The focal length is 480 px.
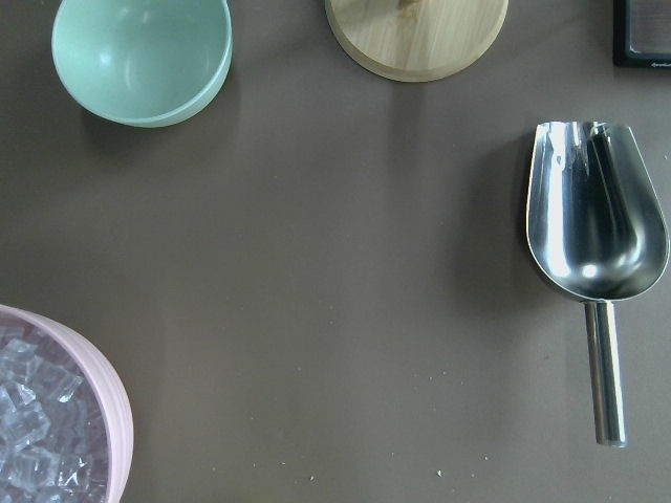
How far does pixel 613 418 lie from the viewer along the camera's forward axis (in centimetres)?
31.4

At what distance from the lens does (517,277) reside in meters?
0.380

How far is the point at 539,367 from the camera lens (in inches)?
14.67

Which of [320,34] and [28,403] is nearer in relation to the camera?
[28,403]

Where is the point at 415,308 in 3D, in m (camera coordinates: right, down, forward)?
(0.062, 0.046, 0.382)

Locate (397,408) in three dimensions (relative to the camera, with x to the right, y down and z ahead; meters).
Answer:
(0.047, 0.123, 0.375)

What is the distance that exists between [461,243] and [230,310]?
19.3 cm

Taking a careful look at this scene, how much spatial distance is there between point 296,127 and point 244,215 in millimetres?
84

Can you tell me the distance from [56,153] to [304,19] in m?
0.239

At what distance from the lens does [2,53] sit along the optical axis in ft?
1.379

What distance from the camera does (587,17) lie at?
1.298 feet

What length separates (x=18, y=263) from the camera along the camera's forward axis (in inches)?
15.84

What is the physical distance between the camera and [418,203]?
1.276 ft

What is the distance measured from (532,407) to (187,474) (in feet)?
0.893

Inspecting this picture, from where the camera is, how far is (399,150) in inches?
15.50

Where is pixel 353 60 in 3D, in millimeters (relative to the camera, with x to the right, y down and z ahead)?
(14, -158, 402)

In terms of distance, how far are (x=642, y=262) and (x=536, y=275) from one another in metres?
0.072

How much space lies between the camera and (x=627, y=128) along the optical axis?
1.186ft

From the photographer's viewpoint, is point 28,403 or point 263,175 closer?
point 28,403

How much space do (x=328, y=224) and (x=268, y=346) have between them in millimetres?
108

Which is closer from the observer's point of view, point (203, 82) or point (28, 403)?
point (28, 403)
